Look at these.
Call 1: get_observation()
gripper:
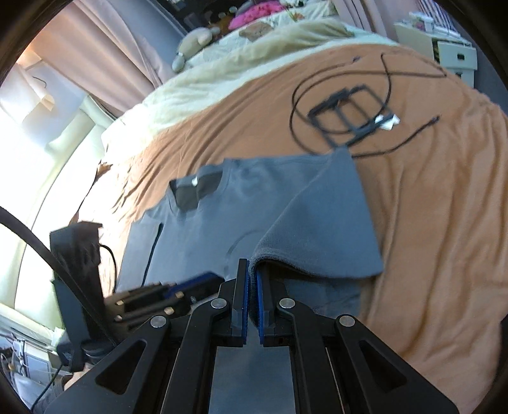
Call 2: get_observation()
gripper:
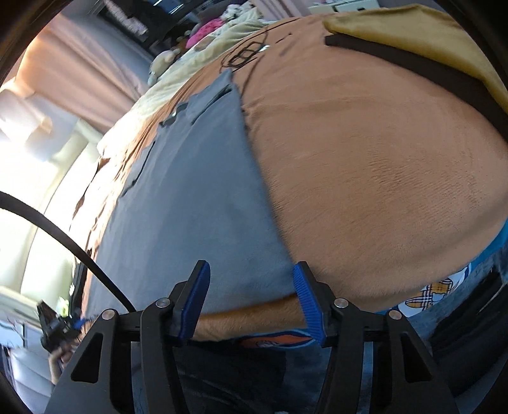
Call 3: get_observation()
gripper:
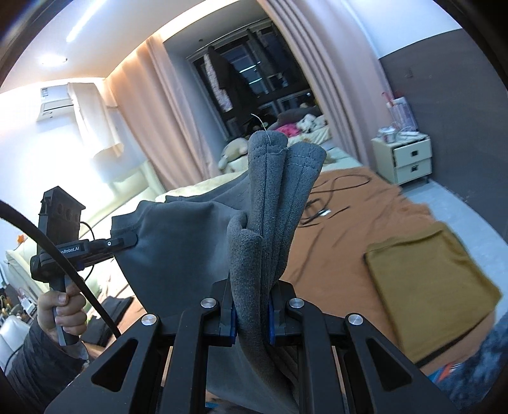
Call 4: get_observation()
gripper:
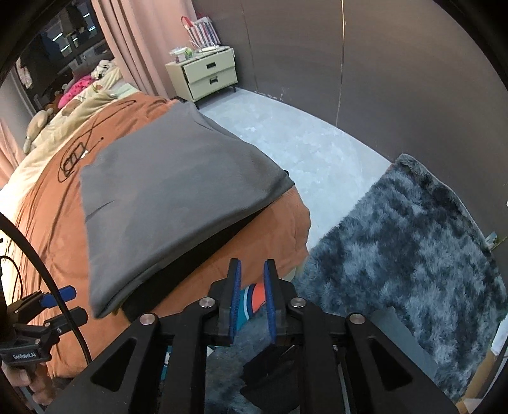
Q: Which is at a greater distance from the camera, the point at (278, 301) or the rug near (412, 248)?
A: the rug near (412, 248)
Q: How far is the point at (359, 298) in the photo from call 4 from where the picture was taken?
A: 637 millimetres
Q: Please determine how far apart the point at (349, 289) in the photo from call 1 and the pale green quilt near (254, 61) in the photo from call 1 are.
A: 799 millimetres
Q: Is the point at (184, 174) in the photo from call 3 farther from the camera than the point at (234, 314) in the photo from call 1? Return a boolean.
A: true
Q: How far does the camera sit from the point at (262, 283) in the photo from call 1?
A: 97 millimetres
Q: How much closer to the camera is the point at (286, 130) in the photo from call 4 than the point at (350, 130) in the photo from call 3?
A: 400 millimetres
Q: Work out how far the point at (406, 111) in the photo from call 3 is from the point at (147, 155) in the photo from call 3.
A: 2550 millimetres
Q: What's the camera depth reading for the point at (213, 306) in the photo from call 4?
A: 78 millimetres
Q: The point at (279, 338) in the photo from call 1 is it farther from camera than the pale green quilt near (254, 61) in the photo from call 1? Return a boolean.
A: false
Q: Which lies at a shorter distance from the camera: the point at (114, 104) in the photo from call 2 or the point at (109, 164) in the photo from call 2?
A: the point at (109, 164) in the photo from call 2
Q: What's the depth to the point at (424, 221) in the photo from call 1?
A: 169 millimetres
